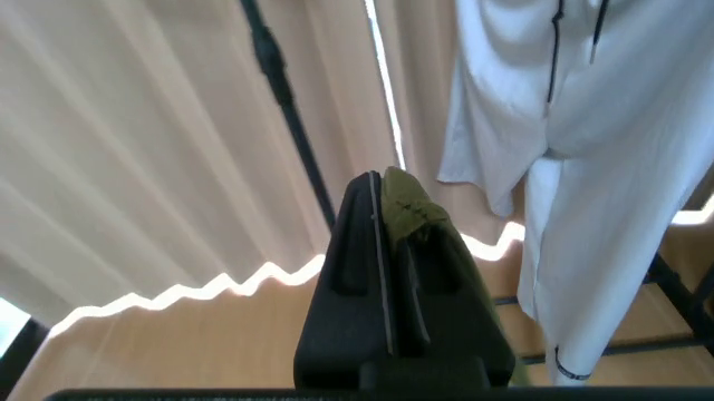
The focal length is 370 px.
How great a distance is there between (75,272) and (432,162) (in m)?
1.05

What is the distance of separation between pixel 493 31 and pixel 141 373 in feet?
3.87

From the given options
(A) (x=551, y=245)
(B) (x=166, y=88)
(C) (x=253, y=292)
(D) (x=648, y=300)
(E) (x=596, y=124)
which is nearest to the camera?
(E) (x=596, y=124)

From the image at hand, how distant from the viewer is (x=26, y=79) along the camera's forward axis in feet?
2.10

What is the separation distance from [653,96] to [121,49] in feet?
2.43

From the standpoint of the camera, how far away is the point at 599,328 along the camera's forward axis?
0.44 meters

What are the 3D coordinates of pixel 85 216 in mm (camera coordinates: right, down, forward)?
(-655, 45, 873)

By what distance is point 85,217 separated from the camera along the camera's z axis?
87.7cm

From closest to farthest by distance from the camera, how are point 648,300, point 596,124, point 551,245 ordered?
point 596,124 < point 551,245 < point 648,300

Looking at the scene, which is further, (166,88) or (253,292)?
(253,292)

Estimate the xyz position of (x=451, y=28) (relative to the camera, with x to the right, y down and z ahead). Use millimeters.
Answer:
(159, -280, 593)

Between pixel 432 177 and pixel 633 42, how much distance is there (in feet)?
1.71

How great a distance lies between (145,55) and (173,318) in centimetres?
81.6

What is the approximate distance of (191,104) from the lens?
2.237ft

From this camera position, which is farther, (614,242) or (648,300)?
(648,300)

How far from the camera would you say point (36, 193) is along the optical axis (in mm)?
820

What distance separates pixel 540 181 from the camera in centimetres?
51.7

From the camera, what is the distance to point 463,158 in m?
0.75

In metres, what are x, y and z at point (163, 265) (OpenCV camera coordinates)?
(-0.534, 0.189, 1.009)

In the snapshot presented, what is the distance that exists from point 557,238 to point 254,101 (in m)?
0.56

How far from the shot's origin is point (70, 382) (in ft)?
3.49

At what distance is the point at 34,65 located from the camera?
622mm

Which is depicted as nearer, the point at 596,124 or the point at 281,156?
the point at 596,124
